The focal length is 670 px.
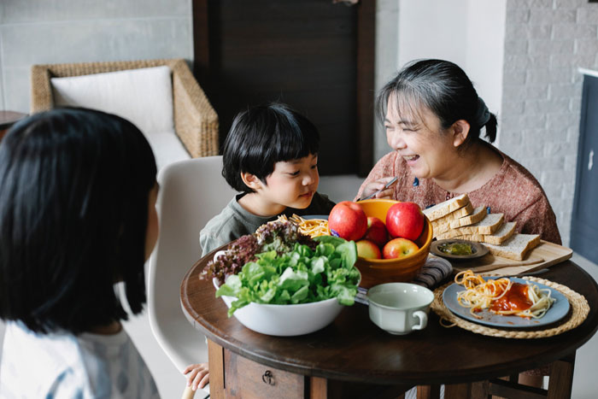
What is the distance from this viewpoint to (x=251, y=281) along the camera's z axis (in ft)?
3.48

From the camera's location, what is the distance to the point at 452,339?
1.14 metres

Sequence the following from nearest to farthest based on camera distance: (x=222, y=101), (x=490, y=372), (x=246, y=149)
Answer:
(x=490, y=372) → (x=246, y=149) → (x=222, y=101)

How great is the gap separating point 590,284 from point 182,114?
277 cm

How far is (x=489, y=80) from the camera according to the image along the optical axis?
360cm

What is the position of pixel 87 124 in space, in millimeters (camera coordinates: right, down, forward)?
(-264, -94, 832)

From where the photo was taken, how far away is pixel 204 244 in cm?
169

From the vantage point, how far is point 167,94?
3.89m

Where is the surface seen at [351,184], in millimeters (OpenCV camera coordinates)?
(349, -102, 4418)

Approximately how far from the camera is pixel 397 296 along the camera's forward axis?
3.92 ft

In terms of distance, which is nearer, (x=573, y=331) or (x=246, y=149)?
(x=573, y=331)

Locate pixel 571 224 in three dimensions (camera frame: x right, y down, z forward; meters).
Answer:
(1.45, 0.13, 3.53)

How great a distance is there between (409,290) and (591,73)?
2688mm

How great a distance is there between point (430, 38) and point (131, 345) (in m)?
3.68

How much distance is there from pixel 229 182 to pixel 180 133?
7.12 feet

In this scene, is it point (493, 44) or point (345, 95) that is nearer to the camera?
point (493, 44)

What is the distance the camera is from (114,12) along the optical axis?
3943 mm

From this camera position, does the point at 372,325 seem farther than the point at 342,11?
No

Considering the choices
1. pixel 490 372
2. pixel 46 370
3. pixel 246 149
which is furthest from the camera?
pixel 246 149

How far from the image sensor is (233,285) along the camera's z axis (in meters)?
1.07

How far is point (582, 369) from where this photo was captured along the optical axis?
2418 millimetres

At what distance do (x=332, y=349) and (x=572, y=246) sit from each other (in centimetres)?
278

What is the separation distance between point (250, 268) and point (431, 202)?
98 centimetres
